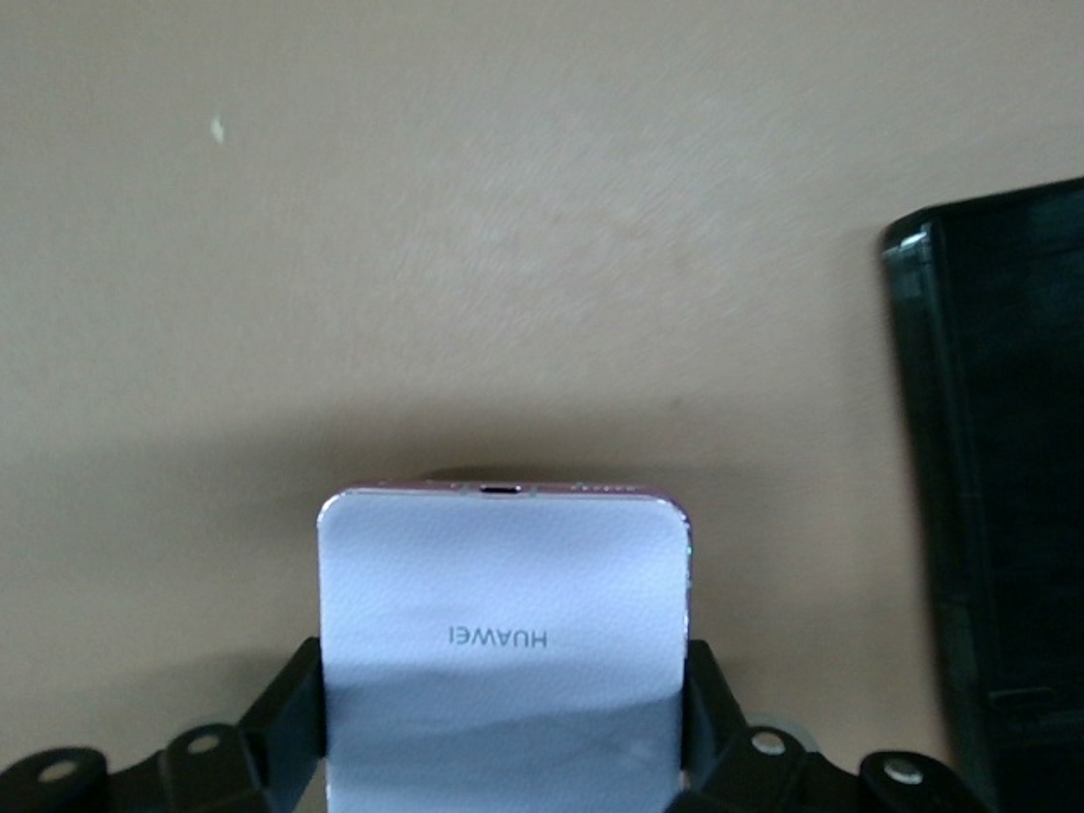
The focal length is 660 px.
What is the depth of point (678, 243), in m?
0.150
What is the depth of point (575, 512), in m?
0.128
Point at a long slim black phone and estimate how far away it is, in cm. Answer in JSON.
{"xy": [988, 270], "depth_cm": 14.3}
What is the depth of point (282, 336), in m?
0.148
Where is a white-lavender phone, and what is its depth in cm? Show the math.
Position in the image: (505, 622)
Edge pixels: (322, 647), (685, 647)
Size in pixels = 685 - 322 = 363 px
True size ~ 7.3 cm
Distance from the camera = focal length * true size / size in pixels = 660 * 7.3 / 363 = 13.3 cm
